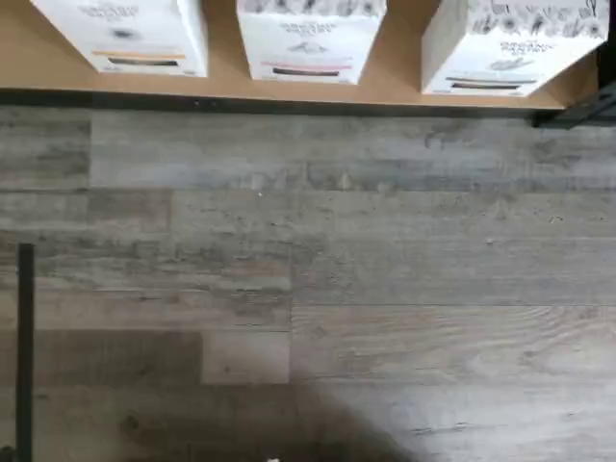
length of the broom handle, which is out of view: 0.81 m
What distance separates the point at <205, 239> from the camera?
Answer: About 71.3 centimetres
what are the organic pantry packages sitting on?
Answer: a tan shelf
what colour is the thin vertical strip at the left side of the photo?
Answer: the thin strip on the left is black.
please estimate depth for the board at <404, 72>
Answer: About 66.4 centimetres
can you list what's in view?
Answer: there are three white packages on a tan shelf with a dark edge, a grey-brown wood-look floor and a thin black strip on the left.
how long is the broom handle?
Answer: 0.81 m
